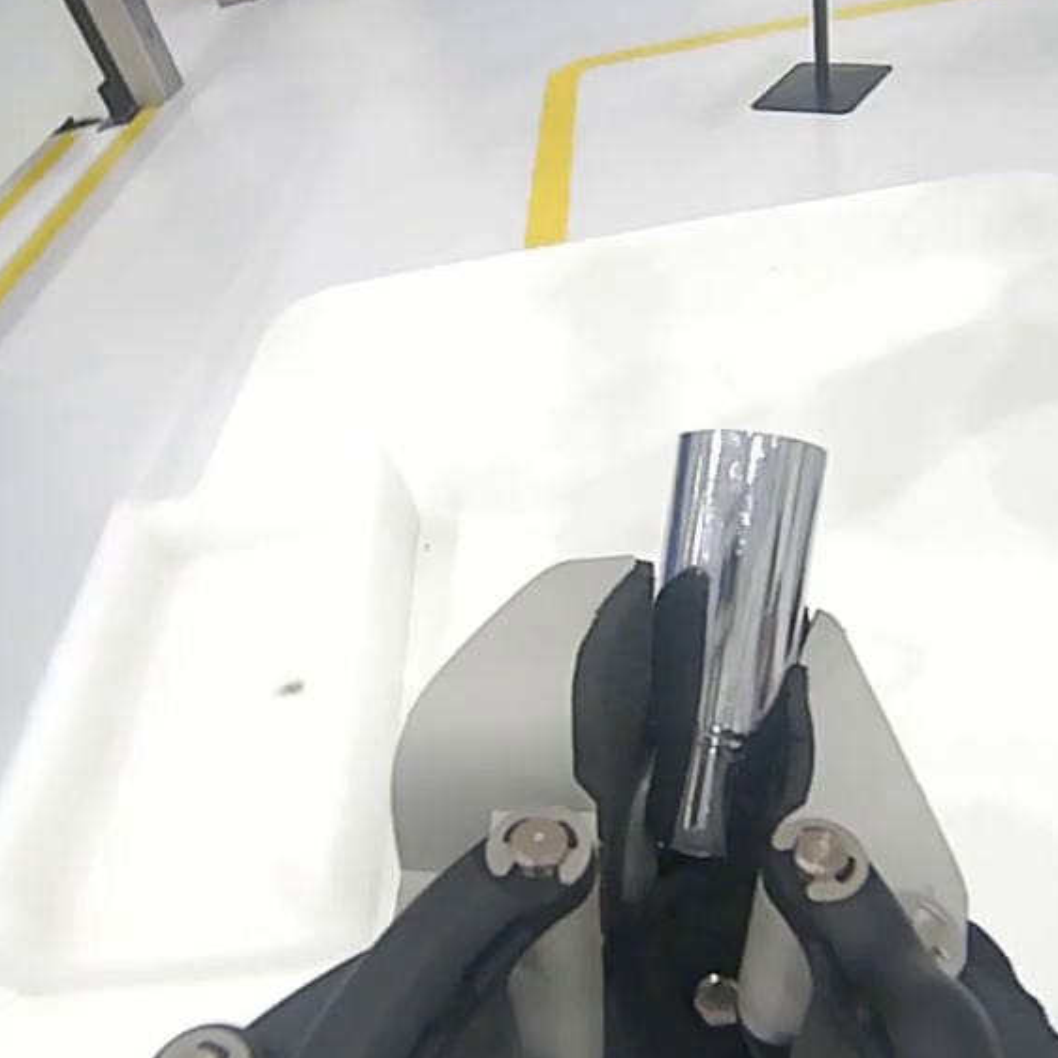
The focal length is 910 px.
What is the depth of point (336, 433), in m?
0.58
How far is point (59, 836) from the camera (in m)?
0.38
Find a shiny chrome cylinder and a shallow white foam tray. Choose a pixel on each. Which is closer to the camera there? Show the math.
Shiny chrome cylinder: at (746, 490), depth ~ 10.9 cm
Shallow white foam tray: at (194, 801), depth ~ 39.5 cm
Comparison: 10.9 < 39.5
Answer: shiny chrome cylinder
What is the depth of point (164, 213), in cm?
262.9
